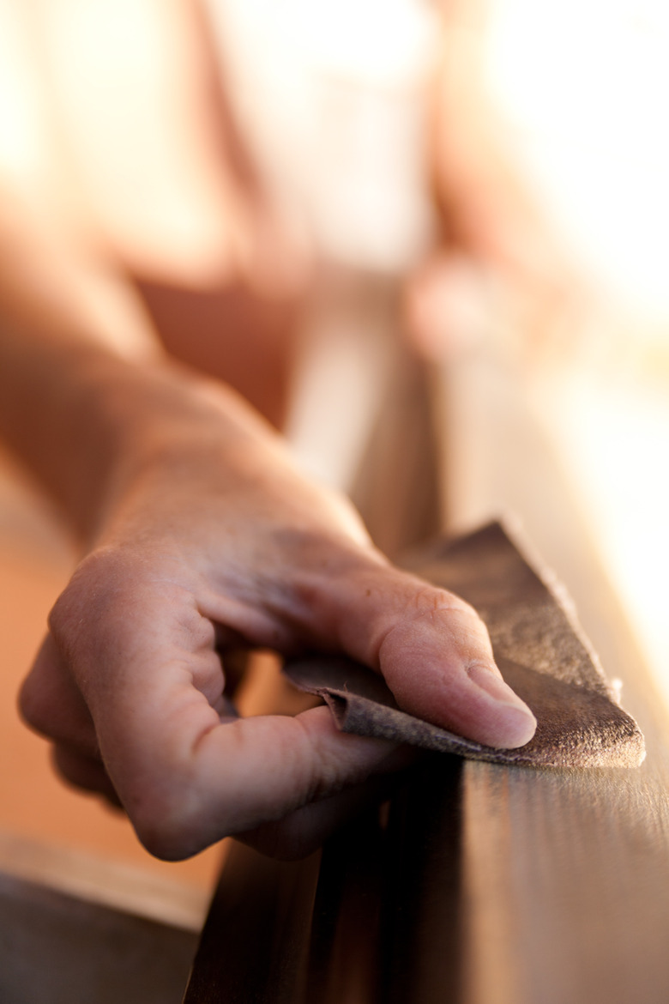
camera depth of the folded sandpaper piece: 23.8 cm
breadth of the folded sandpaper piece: 5.6 cm
